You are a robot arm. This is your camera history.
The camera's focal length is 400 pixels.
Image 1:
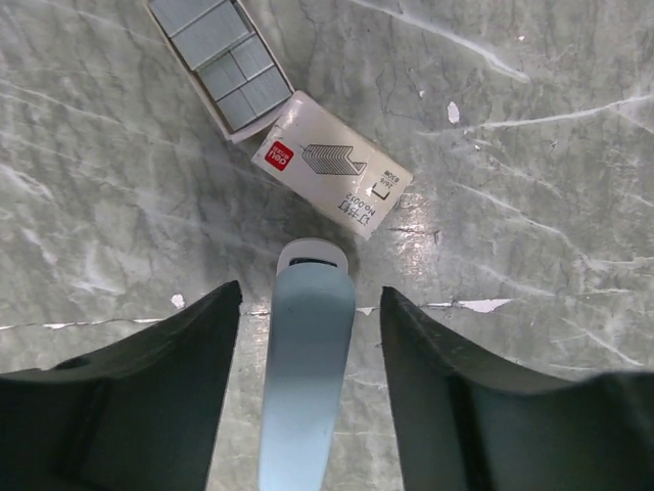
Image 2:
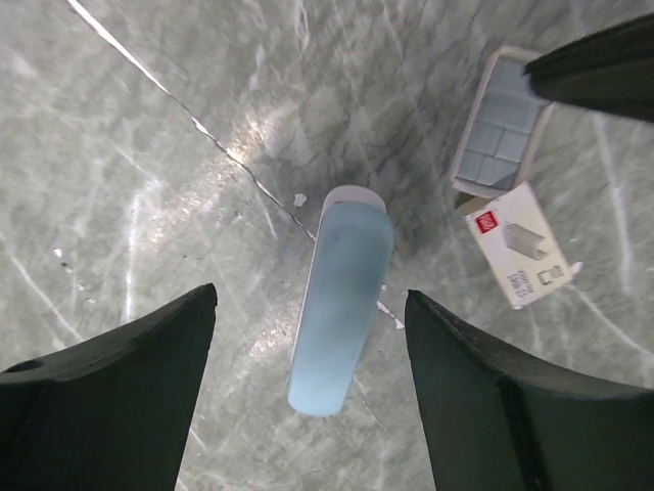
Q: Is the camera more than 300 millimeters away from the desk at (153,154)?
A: Nope.
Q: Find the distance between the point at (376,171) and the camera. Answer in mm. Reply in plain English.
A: That's 188 millimeters.
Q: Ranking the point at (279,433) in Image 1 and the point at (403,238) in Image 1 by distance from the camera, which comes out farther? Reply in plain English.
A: I'd go with the point at (403,238) in Image 1.
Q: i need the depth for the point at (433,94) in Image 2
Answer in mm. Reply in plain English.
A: The point at (433,94) in Image 2 sits about 176 millimeters away.
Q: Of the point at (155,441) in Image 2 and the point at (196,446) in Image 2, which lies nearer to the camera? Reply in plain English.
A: The point at (155,441) in Image 2 is nearer.
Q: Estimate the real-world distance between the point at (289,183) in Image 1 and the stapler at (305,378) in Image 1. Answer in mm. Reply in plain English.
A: About 72 millimeters.
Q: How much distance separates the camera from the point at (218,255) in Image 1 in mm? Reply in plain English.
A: Around 173 millimeters.
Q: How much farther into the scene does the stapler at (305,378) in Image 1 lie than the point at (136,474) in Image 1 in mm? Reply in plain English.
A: 69 millimeters behind.
